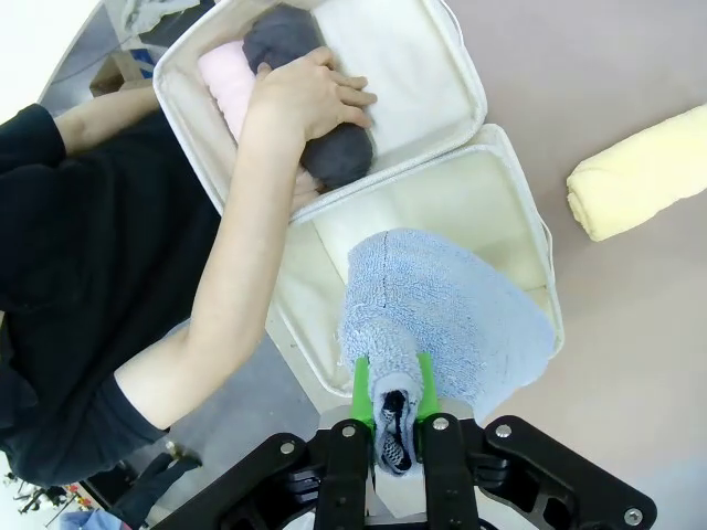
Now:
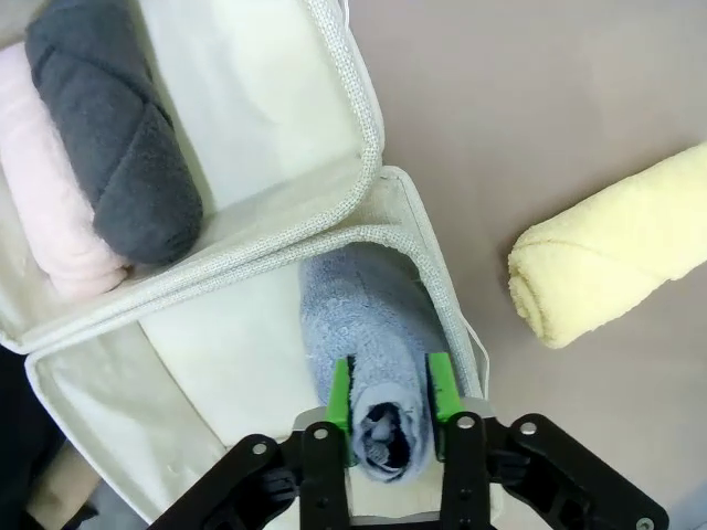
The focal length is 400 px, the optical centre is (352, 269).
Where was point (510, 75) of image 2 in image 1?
[564, 64]
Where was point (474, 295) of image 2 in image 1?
[550, 211]
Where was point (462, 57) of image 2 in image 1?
[532, 54]
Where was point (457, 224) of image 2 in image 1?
[536, 162]
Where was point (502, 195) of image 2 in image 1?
[564, 143]
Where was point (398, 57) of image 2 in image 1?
[492, 55]
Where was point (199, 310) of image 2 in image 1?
[363, 223]
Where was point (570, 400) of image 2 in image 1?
[626, 302]
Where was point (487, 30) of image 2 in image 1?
[547, 35]
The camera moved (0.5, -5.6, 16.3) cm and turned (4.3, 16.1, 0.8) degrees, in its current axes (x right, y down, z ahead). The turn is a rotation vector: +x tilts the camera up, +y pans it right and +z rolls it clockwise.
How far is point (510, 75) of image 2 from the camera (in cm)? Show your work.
In image 1: (564, 64)
Lens distortion: too large to triangulate
Depth ≈ 24.2 cm
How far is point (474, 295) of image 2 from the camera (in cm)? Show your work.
In image 1: (550, 211)
Lens distortion: too large to triangulate
Depth ≈ 30.6 cm
